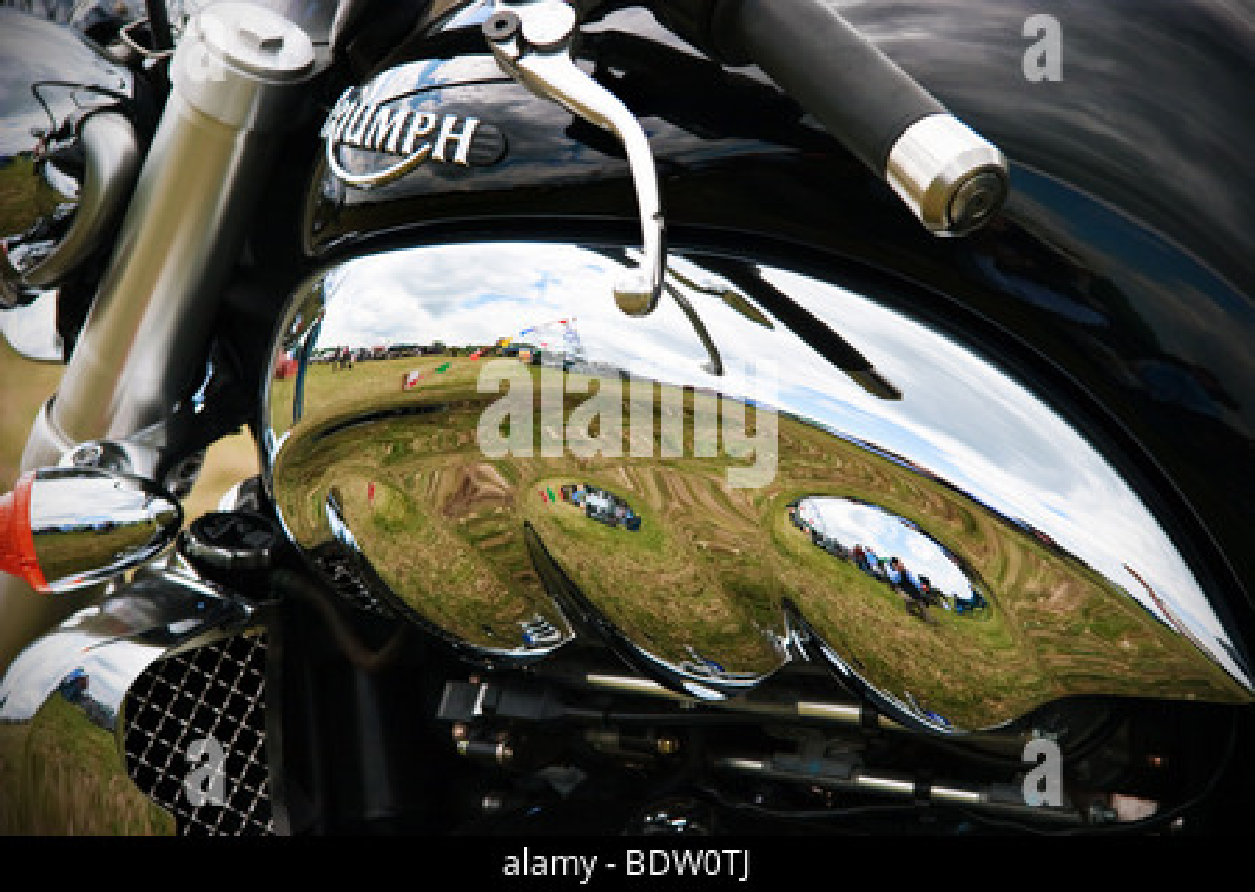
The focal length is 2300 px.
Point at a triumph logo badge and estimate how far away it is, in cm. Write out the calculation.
Position in the image: (402, 137)
Edges: (322, 135), (503, 140)
Size in pixels = sqrt((503 - 322)^2 + (140 - 135)^2) = 181 px
Real size: about 9.3 cm
Distance from the camera = focal length * real size / size in pixels = 2300 * 9.3 / 181 = 118.2 cm
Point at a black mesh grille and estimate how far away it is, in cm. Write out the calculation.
Position in the image: (204, 740)
Edges: (199, 648), (210, 834)
Size in pixels = sqrt((210 - 199)^2 + (834 - 648)^2) = 186 px
Real size: about 11.5 cm
Distance from the camera = focal length * real size / size in pixels = 2300 * 11.5 / 186 = 142.2 cm
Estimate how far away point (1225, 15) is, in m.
1.089
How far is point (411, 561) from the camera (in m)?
1.242
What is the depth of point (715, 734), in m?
1.332
